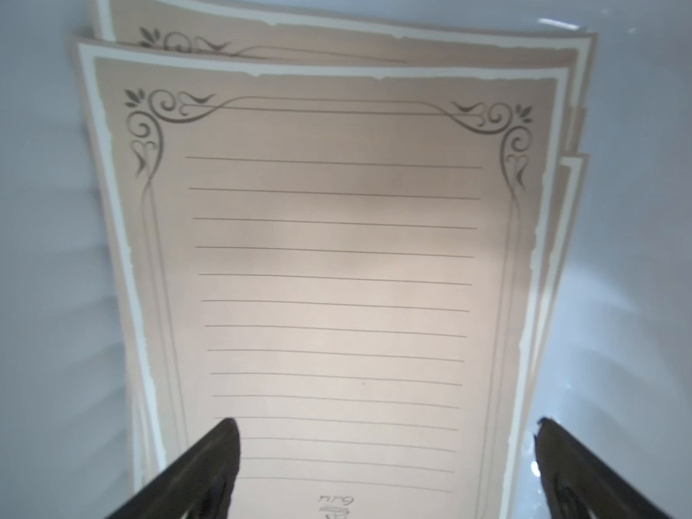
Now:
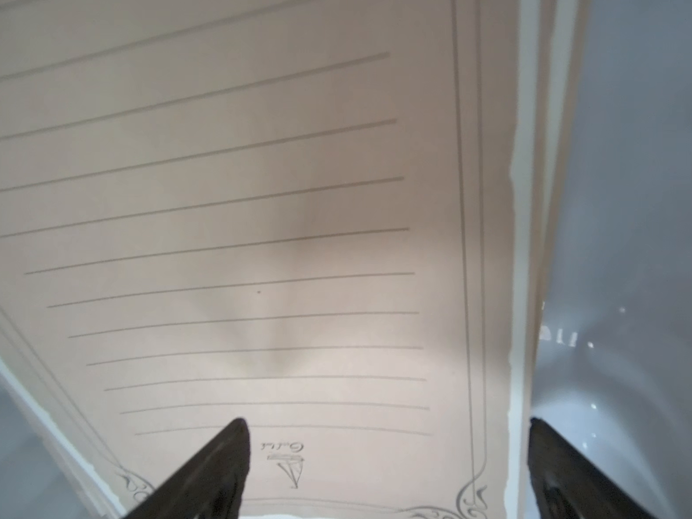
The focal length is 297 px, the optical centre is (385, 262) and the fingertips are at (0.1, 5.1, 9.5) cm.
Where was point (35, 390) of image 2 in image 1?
[165, 430]
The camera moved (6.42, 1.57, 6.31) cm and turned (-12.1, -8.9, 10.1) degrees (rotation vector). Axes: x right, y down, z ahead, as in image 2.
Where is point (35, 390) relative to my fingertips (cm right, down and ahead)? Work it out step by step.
Match in image 1: (165, 430)
Lens distortion: small
With the camera's turn undone = (165, 430) rotated by (12.1, 8.9, -10.1) degrees = (267, 371)
Shift in x = 267 - 35 = 232 px
Pixels from centre = 267 - 385 = -118 px
Depth = (focal length * move right - pixels from centre * move ahead) / shift = (297 * 6.42 - (-118) * 6.31) / 232 = (1906.74 - (-744.58)) / 232 = 2651.32 / 232 = 11.4 cm
Right of the camera ~ -13.5 cm
Down from the camera ~ 4.7 cm
From the fingertips = (right, down, depth) - fingertips = (-13.5, 4.7, 11.4) - (0.1, 5.1, 9.5) = (-13.6, -0.4, 1.9) cm
Between the fingers? no
